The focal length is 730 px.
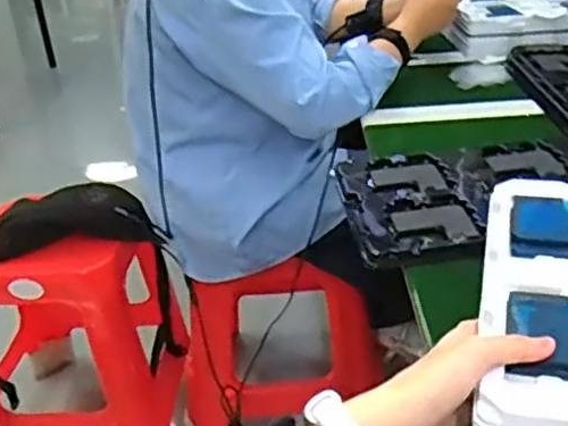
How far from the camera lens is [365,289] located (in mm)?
1256

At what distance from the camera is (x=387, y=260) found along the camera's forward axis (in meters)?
0.717

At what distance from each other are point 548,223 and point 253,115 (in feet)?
2.172

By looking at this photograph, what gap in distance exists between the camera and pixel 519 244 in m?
0.565

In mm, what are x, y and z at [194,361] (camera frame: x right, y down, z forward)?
(-170, 285, 1421)

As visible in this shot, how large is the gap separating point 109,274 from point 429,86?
2.083 ft

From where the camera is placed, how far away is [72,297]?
50.69 inches

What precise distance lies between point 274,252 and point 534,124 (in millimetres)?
455

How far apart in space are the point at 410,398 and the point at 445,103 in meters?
0.719

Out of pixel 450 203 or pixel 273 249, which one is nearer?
pixel 450 203

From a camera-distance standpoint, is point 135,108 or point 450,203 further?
point 135,108

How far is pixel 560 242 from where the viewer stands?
22.23 inches

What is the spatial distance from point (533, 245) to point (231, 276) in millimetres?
743

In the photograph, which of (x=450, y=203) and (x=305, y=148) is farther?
(x=305, y=148)

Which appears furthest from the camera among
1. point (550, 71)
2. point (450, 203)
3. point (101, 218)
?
point (101, 218)

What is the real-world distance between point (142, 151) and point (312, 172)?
0.270 metres

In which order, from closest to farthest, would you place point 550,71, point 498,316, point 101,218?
point 498,316 < point 550,71 < point 101,218

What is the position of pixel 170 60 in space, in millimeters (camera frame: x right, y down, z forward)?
(-169, -229, 1105)

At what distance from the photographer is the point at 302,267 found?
127.1 centimetres

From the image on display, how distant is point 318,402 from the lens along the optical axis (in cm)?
42.4

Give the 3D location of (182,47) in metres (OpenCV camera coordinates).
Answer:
(-0.145, -0.237, 1.048)

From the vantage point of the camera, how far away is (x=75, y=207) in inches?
52.69

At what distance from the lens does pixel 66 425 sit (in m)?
1.374
